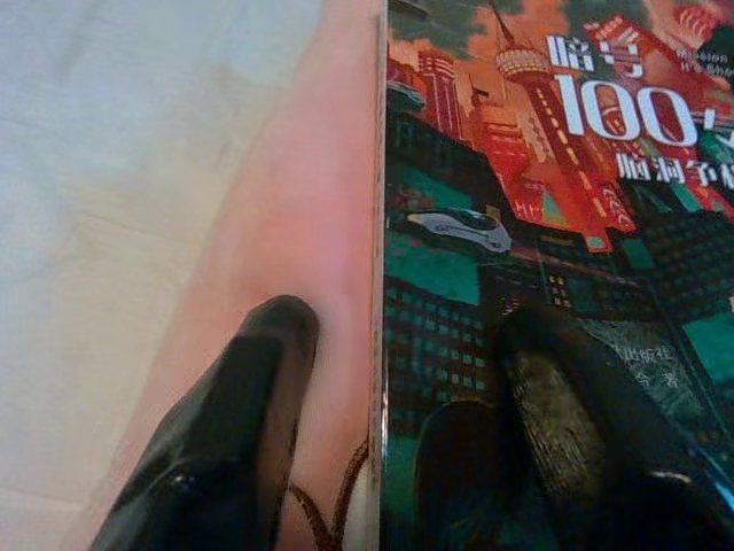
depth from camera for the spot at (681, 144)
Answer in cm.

13.7 cm.

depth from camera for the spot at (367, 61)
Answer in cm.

16.4 cm.

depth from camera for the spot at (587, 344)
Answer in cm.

7.5 cm.

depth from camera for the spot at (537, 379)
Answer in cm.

7.7 cm.

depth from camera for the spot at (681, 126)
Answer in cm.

14.0 cm.

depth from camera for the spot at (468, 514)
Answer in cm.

7.9 cm.

